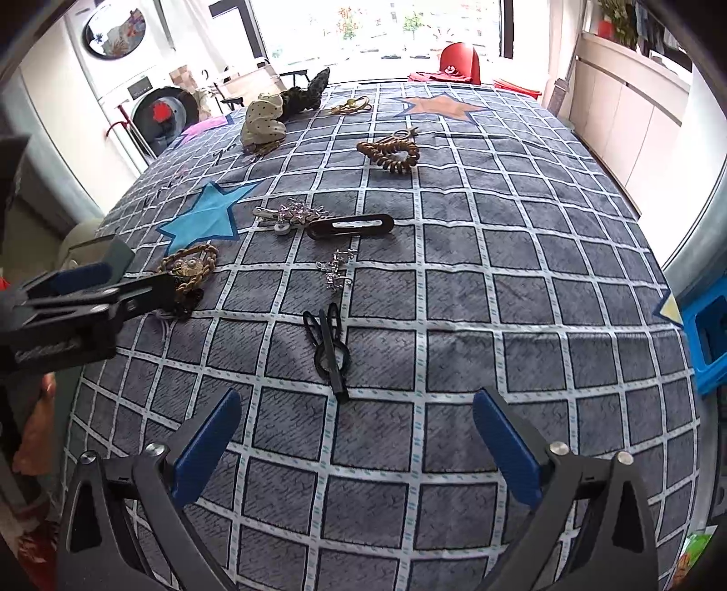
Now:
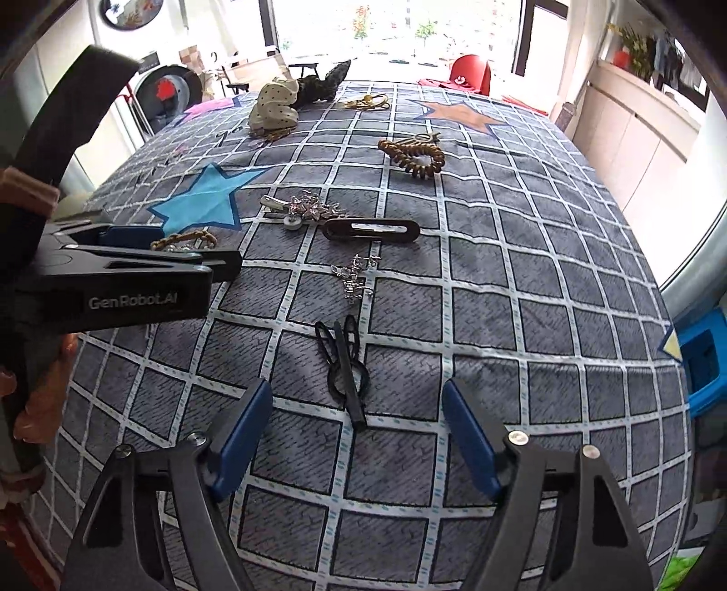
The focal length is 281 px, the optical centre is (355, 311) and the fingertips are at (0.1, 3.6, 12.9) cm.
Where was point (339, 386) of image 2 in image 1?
[324, 365]
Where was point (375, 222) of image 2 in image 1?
[354, 220]
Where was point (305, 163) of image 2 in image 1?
[292, 173]
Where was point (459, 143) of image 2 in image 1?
[437, 134]
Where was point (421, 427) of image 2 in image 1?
[399, 396]
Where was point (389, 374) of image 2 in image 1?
[367, 351]
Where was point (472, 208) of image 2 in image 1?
[447, 195]
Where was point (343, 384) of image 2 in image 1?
[327, 363]
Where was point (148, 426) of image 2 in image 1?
[167, 414]
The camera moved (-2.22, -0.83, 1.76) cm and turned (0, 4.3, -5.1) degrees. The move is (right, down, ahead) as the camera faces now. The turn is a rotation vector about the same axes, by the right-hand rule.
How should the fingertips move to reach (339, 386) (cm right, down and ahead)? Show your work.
Same point in image 1: (324, 365)
Lens distortion: small
Corrected for the turn = (324, 365) rotated by (0, -4.3, 5.1) degrees = (298, 362)
Parallax in x = 298 - 339 = -41 px
Pixels from centre = 298 - 355 = -57 px
Depth = (focal length · move right - pixels from centre · move ahead) / parallax = (281 · (-2.22) - (-57) · 1.76) / (-41) = (-623.82 - (-100.32)) / (-41) = -523.5 / (-41) = 12.8 cm
Right of the camera = (x - centre x) · depth / focal length = (339 - 355) · 12.8 / 281 = -0.7 cm
Down from the camera = (y - centre y) · depth / focal length = (386 - 311) · 12.8 / 281 = 3.4 cm
Offset = (right, down, depth) - fingertips = (-0.7, 3.4, 12.8) - (0.1, 3.6, 12.9) = (-0.8, -0.2, -0.1) cm
Between the fingers? yes
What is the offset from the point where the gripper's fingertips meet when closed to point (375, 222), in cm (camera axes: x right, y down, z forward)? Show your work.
Same point in image 1: (354, 220)
Lens distortion: small
Corrected for the turn = (354, 220) rotated by (0, -4.3, 5.1) degrees = (341, 219)
Parallax in x = 341 - 375 = -34 px
Pixels from centre = 341 - 355 = -14 px
Depth = (focal length · move right - pixels from centre · move ahead) / parallax = (281 · (-2.22) - (-14) · 1.76) / (-34) = (-623.82 - (-24.64)) / (-34) = -599.18 / (-34) = 17.6 cm
Right of the camera = (x - centre x) · depth / focal length = (375 - 355) · 17.6 / 281 = 1.3 cm
Down from the camera = (y - centre y) · depth / focal length = (222 - 311) · 17.6 / 281 = -5.6 cm
Offset = (right, down, depth) - fingertips = (1.3, -5.6, 17.6) - (0.1, 3.6, 12.9) = (1.2, -9.2, 4.7) cm
Between the fingers? no
